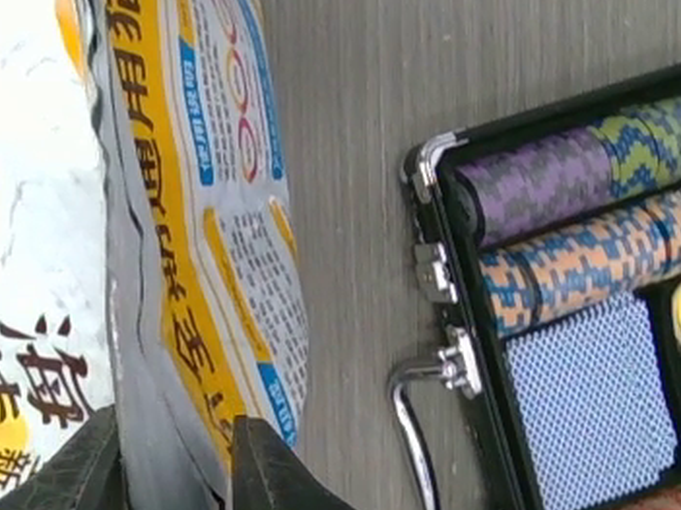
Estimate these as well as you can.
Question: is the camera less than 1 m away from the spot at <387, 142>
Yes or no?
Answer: yes

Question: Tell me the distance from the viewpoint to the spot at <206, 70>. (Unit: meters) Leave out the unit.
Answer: 0.204

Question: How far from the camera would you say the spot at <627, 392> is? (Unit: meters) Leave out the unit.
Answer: 0.439

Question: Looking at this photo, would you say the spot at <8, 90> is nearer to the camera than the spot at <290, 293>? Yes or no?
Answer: yes

